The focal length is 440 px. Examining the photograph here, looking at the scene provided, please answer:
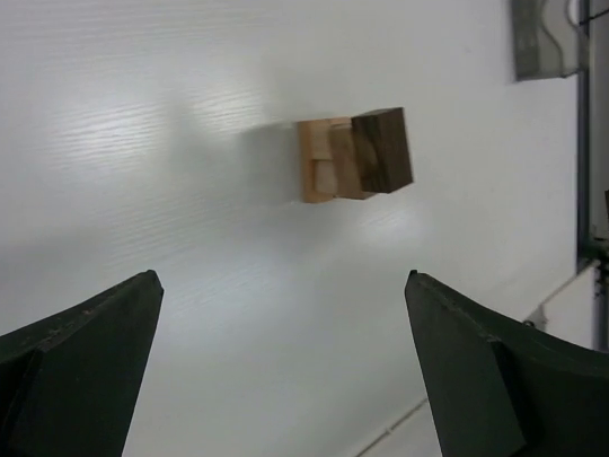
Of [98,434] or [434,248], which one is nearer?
[98,434]

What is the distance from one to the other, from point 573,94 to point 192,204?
0.686 metres

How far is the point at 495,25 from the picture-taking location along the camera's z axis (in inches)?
22.33

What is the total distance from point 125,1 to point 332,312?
32.4cm

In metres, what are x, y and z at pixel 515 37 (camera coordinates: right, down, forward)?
(0.288, -0.260, 0.599)

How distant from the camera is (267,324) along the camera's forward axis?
1.334ft

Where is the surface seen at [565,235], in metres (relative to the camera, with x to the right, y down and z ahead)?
(0.458, 0.012, 0.774)

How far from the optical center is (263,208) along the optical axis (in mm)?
387

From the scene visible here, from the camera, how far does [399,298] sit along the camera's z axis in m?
0.519

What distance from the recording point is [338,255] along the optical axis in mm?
450

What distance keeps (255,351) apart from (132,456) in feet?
0.417

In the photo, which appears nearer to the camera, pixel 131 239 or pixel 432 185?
pixel 131 239

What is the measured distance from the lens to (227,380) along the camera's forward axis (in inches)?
15.26

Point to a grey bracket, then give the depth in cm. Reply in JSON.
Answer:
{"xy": [545, 18], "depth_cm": 59.5}

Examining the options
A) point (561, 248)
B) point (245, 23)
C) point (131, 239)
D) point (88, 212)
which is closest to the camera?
point (88, 212)

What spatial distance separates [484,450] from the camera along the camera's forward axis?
8.8 centimetres

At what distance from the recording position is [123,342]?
0.388 feet
